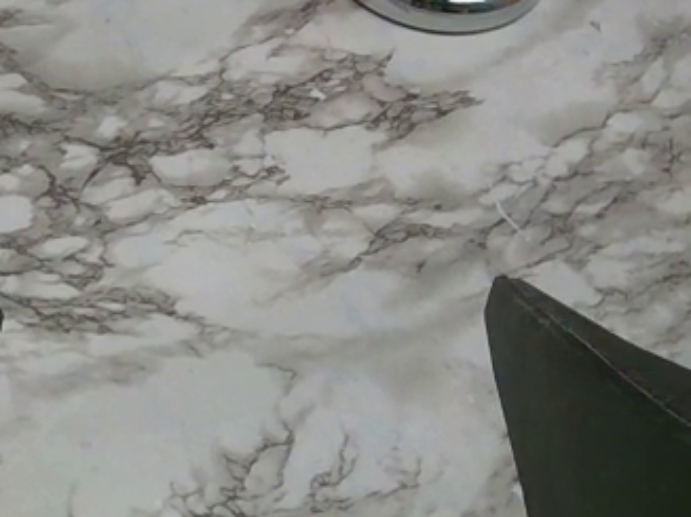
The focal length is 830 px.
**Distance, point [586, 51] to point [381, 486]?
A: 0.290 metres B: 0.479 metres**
A

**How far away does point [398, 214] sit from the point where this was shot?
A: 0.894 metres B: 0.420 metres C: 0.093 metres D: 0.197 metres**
B

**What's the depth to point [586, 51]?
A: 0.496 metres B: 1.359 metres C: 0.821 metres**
A

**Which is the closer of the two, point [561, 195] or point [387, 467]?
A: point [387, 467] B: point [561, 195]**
A

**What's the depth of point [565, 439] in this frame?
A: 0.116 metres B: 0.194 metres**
A

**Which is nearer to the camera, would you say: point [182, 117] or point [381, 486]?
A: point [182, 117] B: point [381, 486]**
B

